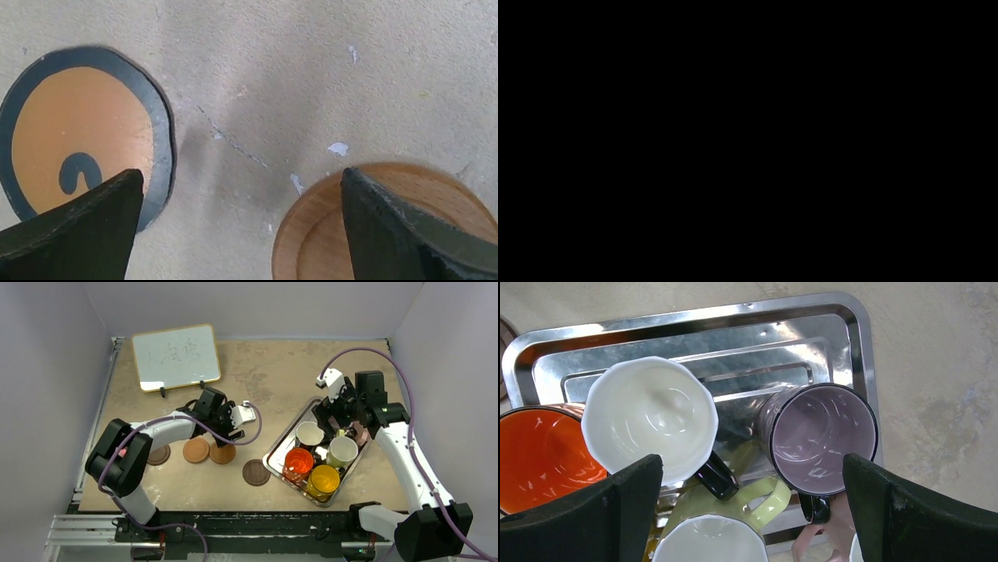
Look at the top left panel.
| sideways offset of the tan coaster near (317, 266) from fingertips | 3.0 centimeters right |
